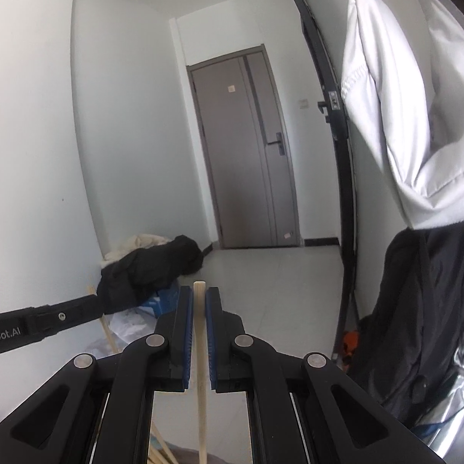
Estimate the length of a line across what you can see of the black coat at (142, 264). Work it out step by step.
Physical span ≈ 21.7 cm
Edge pixels: (134, 250), (157, 290)
Span in the image = √((157 - 134)² + (290 - 250)²) = 46 px
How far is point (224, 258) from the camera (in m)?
2.28
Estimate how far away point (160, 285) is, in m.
1.05
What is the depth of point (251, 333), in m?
1.14
